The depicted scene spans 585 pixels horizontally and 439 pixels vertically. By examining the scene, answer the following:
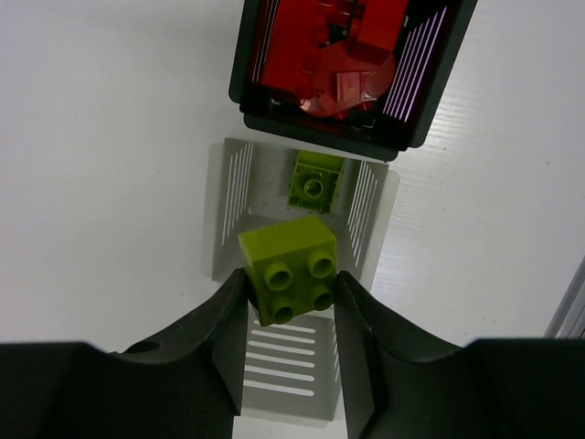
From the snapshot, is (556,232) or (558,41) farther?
(556,232)

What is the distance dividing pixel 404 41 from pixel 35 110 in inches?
10.38

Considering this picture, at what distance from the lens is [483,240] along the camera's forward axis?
0.909 ft

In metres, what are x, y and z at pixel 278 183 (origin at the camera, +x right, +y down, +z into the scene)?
(-0.015, -0.030, 0.269)

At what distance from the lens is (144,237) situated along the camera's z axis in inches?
11.53

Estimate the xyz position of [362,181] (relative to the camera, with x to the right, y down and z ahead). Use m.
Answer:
(0.040, -0.027, 0.228)

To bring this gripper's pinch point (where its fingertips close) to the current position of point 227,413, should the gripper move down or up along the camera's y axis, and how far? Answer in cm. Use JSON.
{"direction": "down", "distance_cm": 2.6}

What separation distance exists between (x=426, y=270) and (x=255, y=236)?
0.638 feet

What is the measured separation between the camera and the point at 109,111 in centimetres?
25.9

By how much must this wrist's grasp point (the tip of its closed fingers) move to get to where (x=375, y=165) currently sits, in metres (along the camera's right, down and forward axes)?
(0.043, -0.053, 0.041)

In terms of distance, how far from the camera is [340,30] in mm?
222

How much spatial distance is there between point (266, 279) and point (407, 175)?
172 millimetres

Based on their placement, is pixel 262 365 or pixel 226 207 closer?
pixel 226 207

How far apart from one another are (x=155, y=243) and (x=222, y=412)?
9.19 inches

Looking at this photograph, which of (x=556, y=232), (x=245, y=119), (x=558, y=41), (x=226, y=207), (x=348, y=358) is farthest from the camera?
(x=556, y=232)

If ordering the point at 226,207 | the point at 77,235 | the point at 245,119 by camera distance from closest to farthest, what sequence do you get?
the point at 245,119 → the point at 226,207 → the point at 77,235

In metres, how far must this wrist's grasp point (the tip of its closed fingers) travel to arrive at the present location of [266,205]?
0.134

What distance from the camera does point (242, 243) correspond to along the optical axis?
0.136 meters

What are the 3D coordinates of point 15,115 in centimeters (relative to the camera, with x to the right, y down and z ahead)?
(-21.1, -8.0, 26.4)

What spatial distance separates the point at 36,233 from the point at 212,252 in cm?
21.5

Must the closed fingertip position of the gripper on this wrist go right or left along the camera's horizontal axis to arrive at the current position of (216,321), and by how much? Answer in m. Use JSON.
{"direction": "left", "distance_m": 0.018}

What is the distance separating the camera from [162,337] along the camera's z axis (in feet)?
0.267

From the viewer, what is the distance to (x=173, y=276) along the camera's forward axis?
304mm

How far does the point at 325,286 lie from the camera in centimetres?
13.8

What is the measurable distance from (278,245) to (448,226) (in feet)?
0.618

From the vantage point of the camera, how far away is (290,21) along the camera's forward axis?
17.8cm
